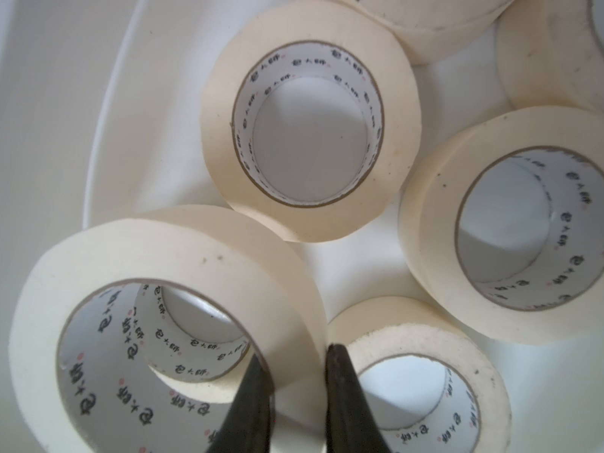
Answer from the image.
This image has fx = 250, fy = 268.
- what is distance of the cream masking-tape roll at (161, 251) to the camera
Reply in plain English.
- Depth: 7.7 cm.
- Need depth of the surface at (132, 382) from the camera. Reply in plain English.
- The camera is 11.6 cm from the surface at (132, 382).
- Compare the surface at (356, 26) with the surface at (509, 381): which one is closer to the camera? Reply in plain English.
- The surface at (356, 26) sits closer.
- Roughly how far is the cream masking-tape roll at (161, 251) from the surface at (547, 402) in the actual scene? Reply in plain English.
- approx 26.5 cm
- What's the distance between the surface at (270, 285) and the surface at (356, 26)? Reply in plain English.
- The distance is about 12.9 cm.
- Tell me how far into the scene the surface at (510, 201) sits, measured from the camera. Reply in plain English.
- It's roughly 17.2 cm from the lens.
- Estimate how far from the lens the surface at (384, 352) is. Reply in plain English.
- 14.9 cm.
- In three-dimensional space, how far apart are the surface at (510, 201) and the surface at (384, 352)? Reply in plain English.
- Best guess: 12.3 cm.
